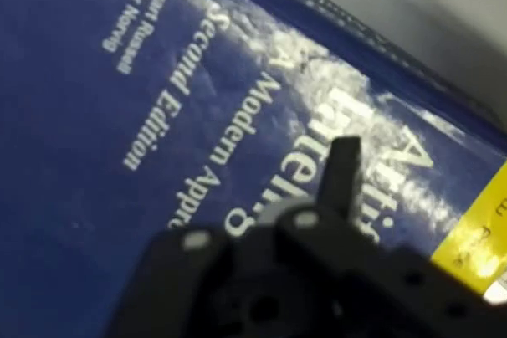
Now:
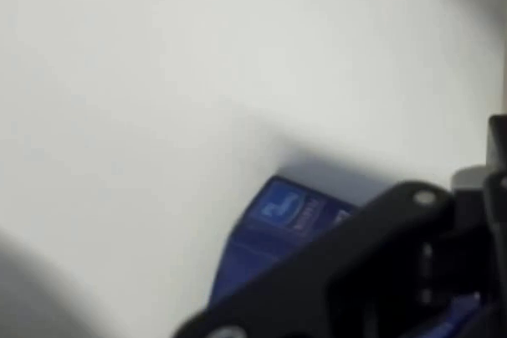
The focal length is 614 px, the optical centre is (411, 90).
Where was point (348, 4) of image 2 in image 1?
out of view
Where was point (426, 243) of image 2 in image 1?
on the gripper
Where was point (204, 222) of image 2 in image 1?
out of view
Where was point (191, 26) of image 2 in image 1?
out of view
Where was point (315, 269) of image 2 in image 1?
on the gripper
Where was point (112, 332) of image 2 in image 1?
out of view
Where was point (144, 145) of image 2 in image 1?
out of view
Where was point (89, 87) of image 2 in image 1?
out of view
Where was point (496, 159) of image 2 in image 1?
on the gripper
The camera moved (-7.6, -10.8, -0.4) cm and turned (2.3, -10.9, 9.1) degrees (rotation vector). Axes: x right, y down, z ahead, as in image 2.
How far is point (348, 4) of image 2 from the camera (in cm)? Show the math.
Same point in image 1: out of view, so can't triangulate
Depth by eye ~ 21.1 cm
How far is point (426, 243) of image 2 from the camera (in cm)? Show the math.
Same point in image 1: it moves with the camera, so can't triangulate
Depth by eye ~ 11.4 cm
